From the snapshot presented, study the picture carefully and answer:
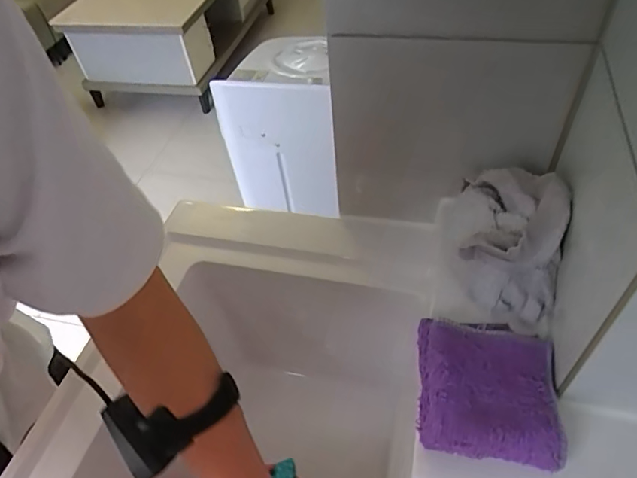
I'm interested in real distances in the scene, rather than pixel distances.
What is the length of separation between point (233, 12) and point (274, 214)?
85.57 inches

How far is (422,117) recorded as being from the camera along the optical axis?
20.90 inches

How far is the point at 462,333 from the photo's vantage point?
37.9 centimetres

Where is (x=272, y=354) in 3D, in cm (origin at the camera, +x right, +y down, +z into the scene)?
(-6.4, 16.0, 64.8)

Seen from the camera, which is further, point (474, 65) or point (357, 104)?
point (357, 104)

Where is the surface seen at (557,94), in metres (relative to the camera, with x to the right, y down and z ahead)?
(0.220, -0.133, 0.431)

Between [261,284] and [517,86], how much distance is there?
0.348 meters

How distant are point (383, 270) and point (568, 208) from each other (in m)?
0.198

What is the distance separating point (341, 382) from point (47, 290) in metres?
0.460

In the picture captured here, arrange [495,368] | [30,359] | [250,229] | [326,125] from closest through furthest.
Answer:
1. [495,368]
2. [30,359]
3. [250,229]
4. [326,125]

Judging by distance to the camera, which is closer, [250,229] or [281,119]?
[250,229]

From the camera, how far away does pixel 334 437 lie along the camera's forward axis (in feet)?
2.258

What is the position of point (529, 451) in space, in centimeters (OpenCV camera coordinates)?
(14.3, 14.4, 31.7)

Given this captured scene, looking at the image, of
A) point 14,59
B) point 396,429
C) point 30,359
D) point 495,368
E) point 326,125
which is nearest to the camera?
point 14,59

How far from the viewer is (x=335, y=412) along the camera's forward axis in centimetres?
68.3

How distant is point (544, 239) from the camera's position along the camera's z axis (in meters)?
0.368

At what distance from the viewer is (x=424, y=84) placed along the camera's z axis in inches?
18.44

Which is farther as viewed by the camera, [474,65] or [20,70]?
[474,65]

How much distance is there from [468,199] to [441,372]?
164 millimetres

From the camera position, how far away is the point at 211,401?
35.1 centimetres

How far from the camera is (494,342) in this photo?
0.377 m

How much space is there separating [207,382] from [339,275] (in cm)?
21.9

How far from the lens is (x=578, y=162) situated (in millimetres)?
447
